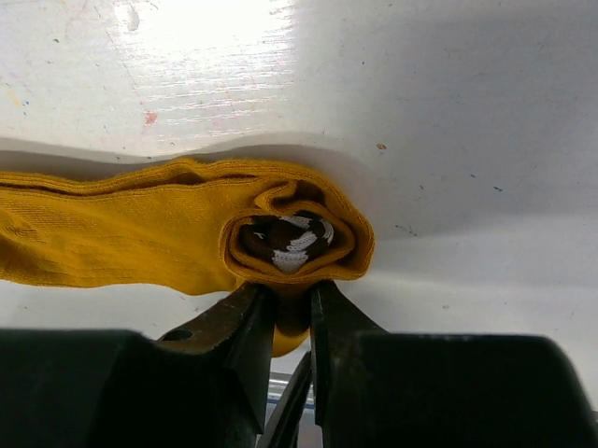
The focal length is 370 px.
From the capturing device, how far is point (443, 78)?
91 millimetres

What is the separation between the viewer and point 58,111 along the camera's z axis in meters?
0.12

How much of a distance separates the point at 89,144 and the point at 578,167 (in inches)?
6.24

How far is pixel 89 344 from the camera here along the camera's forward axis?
0.109ft

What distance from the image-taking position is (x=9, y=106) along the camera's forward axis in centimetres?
12.3

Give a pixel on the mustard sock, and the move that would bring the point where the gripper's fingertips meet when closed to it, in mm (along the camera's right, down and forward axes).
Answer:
(139, 234), offset (-65, -13, 5)

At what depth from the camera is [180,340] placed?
0.07 metres

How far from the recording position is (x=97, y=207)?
13.8cm

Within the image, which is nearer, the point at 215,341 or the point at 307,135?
the point at 215,341

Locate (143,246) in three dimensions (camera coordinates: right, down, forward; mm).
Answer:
(-73, 11, 164)

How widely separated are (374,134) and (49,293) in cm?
25.9

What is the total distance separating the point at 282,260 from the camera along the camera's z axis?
4.99 inches

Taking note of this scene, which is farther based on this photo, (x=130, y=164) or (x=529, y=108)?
(x=130, y=164)

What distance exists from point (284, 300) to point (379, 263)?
0.05 m

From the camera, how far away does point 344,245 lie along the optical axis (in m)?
0.13

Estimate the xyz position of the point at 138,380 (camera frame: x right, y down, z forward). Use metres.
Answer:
(-0.017, 0.016, 0.036)

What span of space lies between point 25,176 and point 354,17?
0.427 ft

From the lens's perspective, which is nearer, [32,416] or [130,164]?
[32,416]
